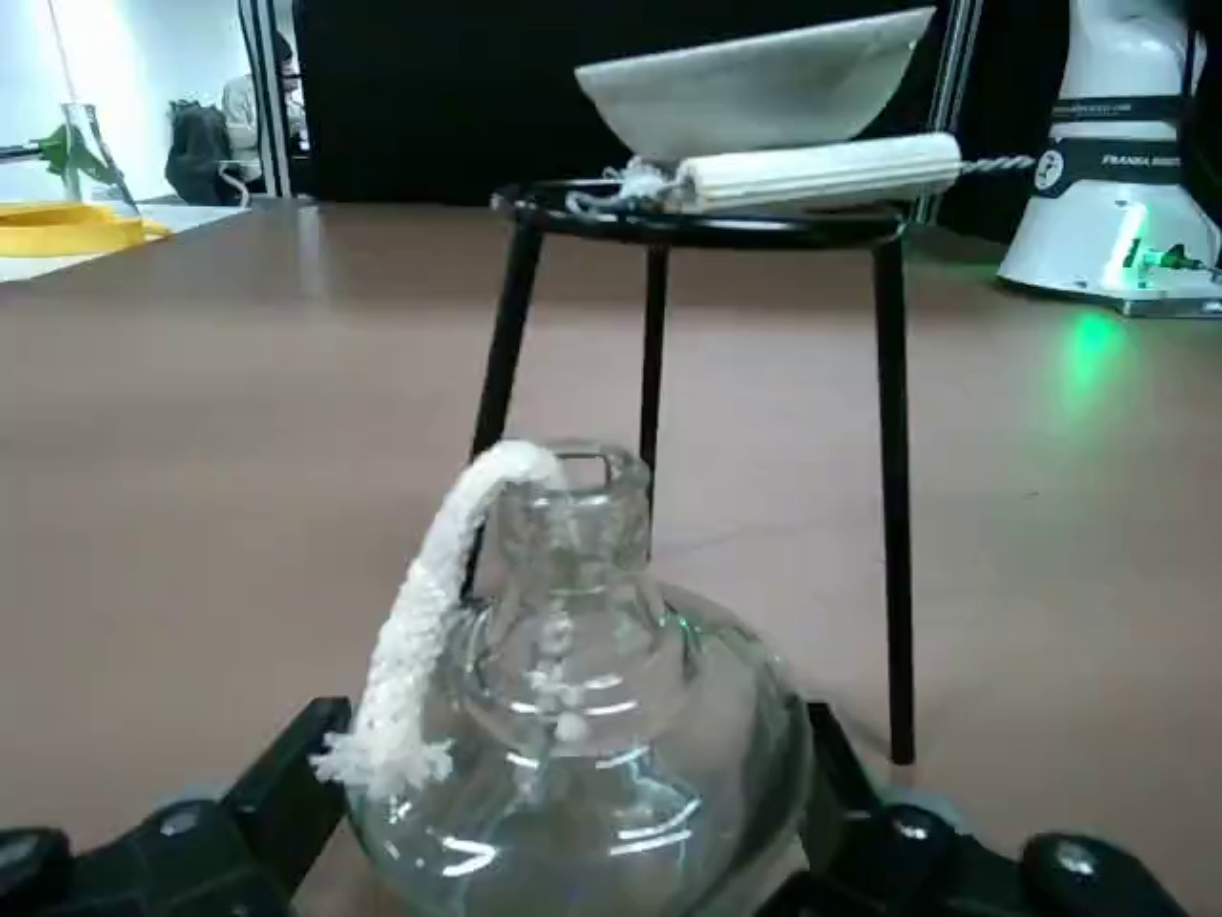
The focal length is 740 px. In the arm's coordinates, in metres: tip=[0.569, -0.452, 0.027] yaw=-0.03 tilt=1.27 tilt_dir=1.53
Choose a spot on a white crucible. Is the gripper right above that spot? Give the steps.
White crucible: at (755, 86)
Going straight down, the gripper lands at: (575, 709)
Gap right in the image ≈ 0.029 m
Gap up in the image ≈ 0.015 m
Image right, in the arm's axes = (cos(yaw), sin(yaw)) = (cos(-0.03), sin(-0.03)) = (1.000, -0.030)
Image up, in the arm's axes = (-sin(yaw), cos(yaw)) = (0.030, 1.000)
Move = gap right × image right + gap up × image up = 0.029 × (1.000, -0.030) + 0.015 × (0.030, 1.000) = (0.029, 0.014) m
Target = tip + move = (0.569, -0.452) + (0.029, 0.014) = (0.598, -0.438) m
Distance to move = √(0.029² + 0.014²) = 0.032 m
Lined up (within 0.02 m)? 0.032 ≥ 0.02, so no
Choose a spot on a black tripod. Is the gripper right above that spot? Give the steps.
Black tripod: at (894, 478)
Going straight down, the gripper lands at: (575, 709)
Gap right in the image ≈ 0.066 m
Gap up in the image ≈ 0.021 m
Image right, in the arm's axes = (cos(yaw), sin(yaw)) = (cos(-0.03), sin(-0.03)) = (1.000, -0.030)
Image up, in the arm's axes = (-sin(yaw), cos(yaw)) = (0.030, 1.000)
Move = gap right × image right + gap up × image up = 0.066 × (1.000, -0.030) + 0.021 × (0.030, 1.000) = (0.067, 0.019) m
Target = tip + move = (0.569, -0.452) + (0.067, 0.019) = (0.636, -0.433) m
Distance to move = √(0.067² + 0.019²) = 0.070 m
Lined up (within 0.02 m)? 0.070 ≥ 0.02, so no
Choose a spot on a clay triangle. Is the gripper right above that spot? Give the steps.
Clay triangle: at (820, 169)
Going straight down, the gripper lands at: (575, 709)
Gap right in the image ≈ 0.042 m
Gap up in the image ≈ 0.017 m
Image right, in the arm's axes = (cos(yaw), sin(yaw)) = (cos(-0.03), sin(-0.03)) = (1.000, -0.030)
Image up, in the arm's axes = (-sin(yaw), cos(yaw)) = (0.030, 1.000)
Move = gap right × image right + gap up × image up = 0.042 × (1.000, -0.030) + 0.017 × (0.030, 1.000) = (0.043, 0.016) m
Target = tip + move = (0.569, -0.452) + (0.043, 0.016) = (0.612, -0.436) m
Distance to move = √(0.043² + 0.016²) = 0.046 m
Lined up (within 0.02 m)? 0.046 ≥ 0.02, so no
